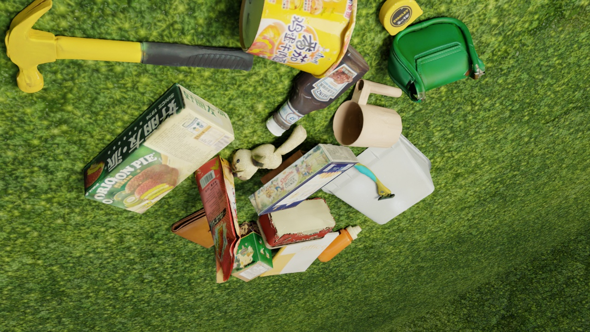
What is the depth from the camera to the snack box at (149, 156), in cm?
68.8
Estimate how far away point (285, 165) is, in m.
0.846
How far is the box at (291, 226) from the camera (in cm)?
98.1
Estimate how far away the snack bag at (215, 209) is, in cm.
75.7
